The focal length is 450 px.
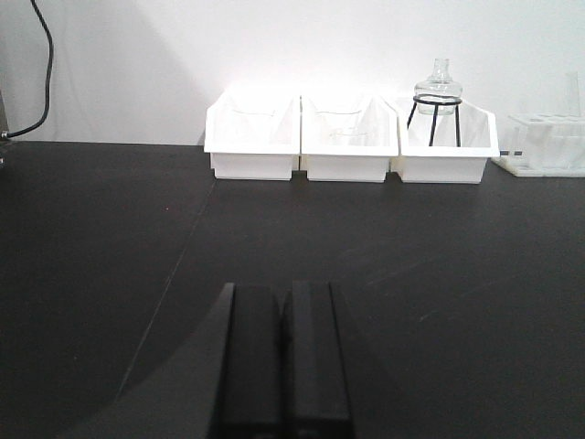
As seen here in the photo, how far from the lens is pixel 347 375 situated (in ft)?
0.266

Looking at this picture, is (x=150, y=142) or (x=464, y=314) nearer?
(x=464, y=314)

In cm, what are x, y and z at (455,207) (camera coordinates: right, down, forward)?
(24.9, 1.1, 65.5)

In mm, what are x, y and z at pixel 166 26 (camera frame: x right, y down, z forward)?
(-213, -318, 832)

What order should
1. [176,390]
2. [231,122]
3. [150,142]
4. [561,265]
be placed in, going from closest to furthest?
[176,390] → [561,265] → [231,122] → [150,142]

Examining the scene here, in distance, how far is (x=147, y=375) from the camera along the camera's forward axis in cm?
34.5

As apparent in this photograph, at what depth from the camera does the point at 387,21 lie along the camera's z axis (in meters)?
0.832

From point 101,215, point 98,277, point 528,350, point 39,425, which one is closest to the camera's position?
point 39,425

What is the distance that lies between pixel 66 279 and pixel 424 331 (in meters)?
0.352

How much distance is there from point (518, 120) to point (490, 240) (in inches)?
12.36

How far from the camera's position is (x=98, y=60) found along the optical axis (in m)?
0.856

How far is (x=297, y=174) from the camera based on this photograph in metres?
0.765

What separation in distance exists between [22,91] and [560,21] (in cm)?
102.3

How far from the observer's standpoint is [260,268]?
0.489 meters

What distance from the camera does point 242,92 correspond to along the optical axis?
87.7cm

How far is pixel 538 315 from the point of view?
425 mm

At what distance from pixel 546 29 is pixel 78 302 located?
2.937 feet

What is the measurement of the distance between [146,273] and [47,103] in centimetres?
57.1

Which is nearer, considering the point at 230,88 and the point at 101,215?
the point at 101,215

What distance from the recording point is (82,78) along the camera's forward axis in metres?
0.868

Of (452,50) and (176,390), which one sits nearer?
(176,390)

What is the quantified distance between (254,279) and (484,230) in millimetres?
316

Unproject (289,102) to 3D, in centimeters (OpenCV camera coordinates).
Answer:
(1.2, -18.4, 85.9)
